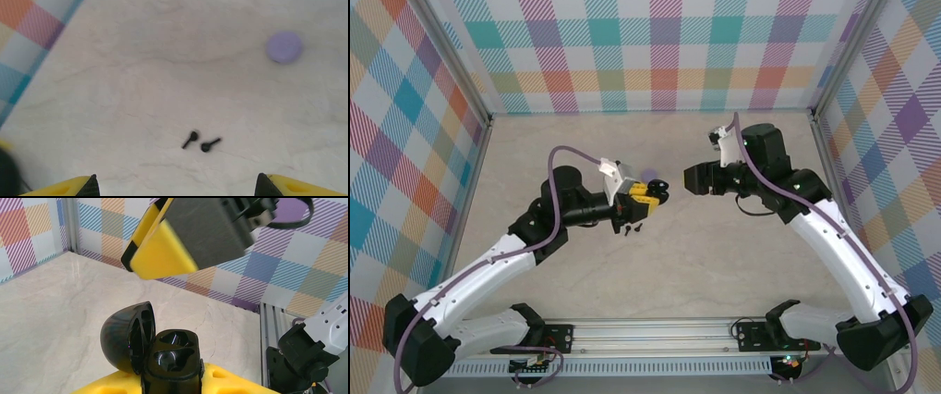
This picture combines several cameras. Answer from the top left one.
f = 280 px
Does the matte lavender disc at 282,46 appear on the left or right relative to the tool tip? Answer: right
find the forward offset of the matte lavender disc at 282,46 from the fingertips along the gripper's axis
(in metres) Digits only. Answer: 0.329
